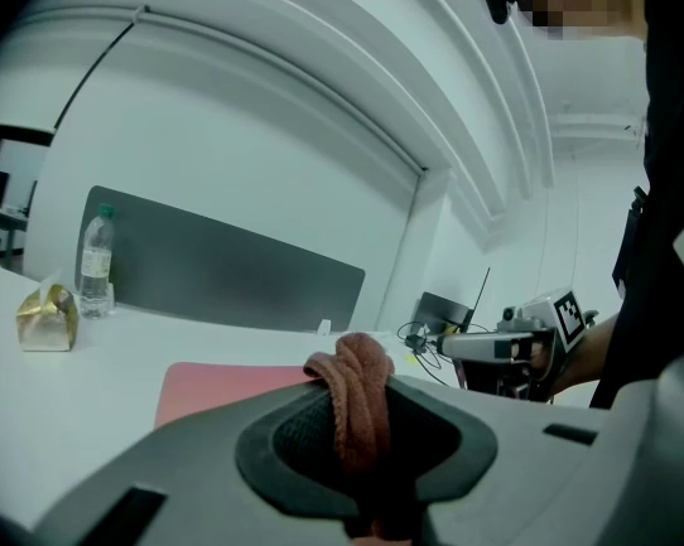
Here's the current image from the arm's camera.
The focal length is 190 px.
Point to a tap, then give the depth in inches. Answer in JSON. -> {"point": null, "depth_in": null}
